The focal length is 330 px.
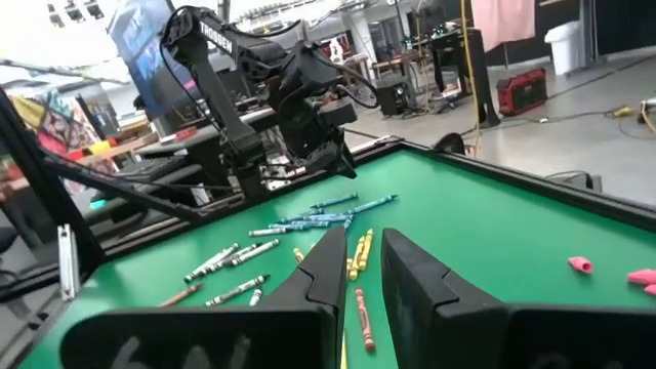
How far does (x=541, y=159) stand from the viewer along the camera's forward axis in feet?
8.800

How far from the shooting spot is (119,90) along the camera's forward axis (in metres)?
3.925

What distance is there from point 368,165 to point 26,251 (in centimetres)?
322.5

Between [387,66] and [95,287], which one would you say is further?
[387,66]

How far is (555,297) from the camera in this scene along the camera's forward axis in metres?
0.308

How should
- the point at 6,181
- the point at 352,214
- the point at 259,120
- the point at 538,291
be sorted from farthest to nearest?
the point at 6,181, the point at 259,120, the point at 352,214, the point at 538,291

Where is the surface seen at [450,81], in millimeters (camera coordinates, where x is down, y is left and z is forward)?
(-1534, -1656, 4762)

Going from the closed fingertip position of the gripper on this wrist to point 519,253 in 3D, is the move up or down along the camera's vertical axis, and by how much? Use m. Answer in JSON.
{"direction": "down", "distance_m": 0.054}

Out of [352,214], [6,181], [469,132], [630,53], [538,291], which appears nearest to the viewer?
[538,291]

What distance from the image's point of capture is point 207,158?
116.7cm

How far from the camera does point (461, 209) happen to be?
1.636 feet

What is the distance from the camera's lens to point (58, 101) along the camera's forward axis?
358.2 cm

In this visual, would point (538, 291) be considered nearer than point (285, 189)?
Yes

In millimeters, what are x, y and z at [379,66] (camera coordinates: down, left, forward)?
(-1799, -670, 4898)

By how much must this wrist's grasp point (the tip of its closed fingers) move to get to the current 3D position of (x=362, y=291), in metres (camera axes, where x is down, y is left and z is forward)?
(0.098, -0.022, 0.274)

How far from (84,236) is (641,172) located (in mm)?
2863

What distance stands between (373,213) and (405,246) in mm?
474

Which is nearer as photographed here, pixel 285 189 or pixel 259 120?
pixel 285 189

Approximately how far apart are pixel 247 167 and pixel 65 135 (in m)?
3.689

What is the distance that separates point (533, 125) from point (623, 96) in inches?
39.28

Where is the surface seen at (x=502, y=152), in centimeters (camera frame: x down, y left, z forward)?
(-33.5, -151.7, 301.1)

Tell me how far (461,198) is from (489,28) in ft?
15.722

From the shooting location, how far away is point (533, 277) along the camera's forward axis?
0.339 m

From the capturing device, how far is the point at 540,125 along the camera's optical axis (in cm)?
333.1

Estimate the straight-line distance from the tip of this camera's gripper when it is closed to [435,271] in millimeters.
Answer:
33

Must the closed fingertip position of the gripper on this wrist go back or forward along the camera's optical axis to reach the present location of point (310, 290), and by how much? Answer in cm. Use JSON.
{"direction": "back", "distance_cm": 4.3}

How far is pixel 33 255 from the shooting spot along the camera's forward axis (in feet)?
8.938
